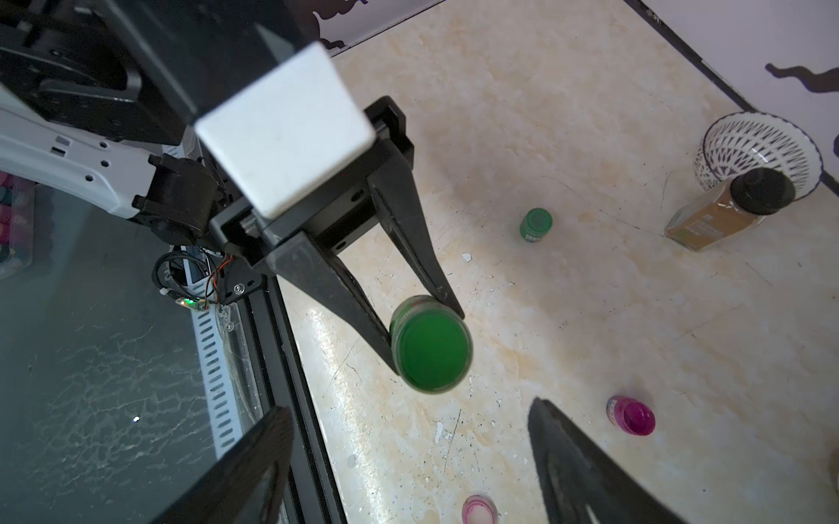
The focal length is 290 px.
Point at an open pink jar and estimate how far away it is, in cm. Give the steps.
Pixel: (631, 415)
Edge pixels: (623, 430), (638, 401)
Span in pixels = √((638 - 623)² + (430 - 401)²) = 33 px
True span ≈ 3.4 cm
Distance from the camera = focal length · true span / span in pixels = 290 · 3.4 / 33 = 29.9 cm
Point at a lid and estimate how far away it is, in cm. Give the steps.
Pixel: (431, 351)
Edge pixels: (397, 363), (469, 336)
Span in pixels = √((469 - 397)² + (363 - 336)²) = 77 px
True span ≈ 3.2 cm
Distance from the camera = focal length · true span / span in pixels = 290 · 3.2 / 77 = 12.1 cm
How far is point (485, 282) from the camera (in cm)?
39.3
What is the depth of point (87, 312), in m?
0.455
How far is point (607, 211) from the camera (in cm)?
40.0
